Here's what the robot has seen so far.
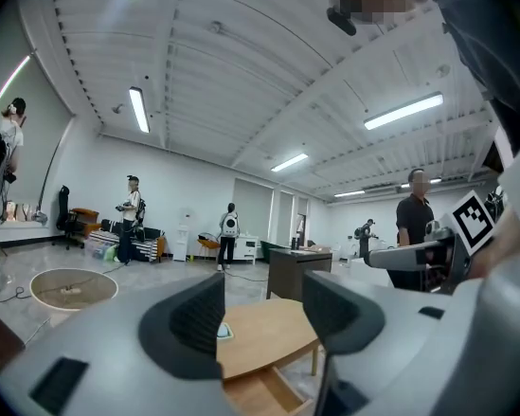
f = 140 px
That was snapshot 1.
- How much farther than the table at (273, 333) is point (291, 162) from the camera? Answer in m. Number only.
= 2.43
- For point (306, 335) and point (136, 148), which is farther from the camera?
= point (136, 148)
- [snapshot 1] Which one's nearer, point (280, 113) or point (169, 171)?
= point (280, 113)
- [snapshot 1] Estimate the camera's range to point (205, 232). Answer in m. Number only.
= 3.64
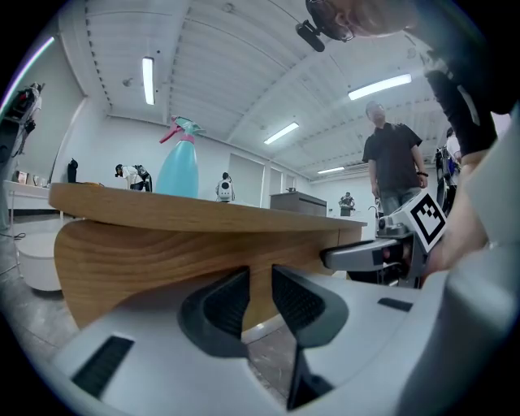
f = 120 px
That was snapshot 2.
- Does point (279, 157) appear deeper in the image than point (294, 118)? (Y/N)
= Y
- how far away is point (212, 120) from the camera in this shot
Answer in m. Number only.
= 2.78
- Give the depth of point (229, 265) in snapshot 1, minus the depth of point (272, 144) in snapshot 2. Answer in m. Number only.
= -0.61
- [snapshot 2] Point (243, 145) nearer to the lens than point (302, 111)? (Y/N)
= N
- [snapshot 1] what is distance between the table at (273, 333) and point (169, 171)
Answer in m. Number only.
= 3.91
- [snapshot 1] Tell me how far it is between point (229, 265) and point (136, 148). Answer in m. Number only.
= 3.74
